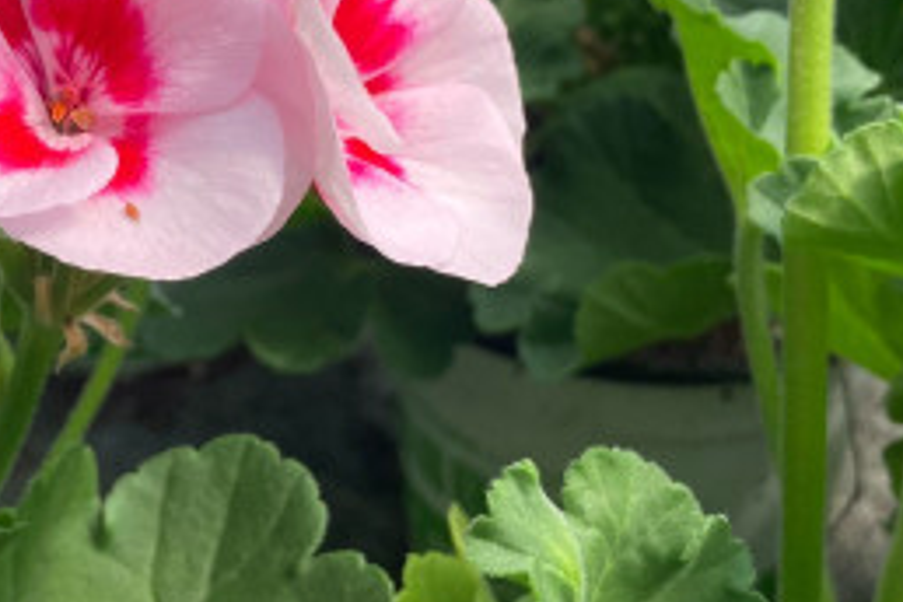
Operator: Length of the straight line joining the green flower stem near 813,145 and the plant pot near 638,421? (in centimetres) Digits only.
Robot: 19.0
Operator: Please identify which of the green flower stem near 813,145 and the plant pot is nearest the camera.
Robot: green flower stem
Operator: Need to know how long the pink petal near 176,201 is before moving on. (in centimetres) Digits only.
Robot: 3.1
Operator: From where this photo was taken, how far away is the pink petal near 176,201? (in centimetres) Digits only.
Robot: 42.3
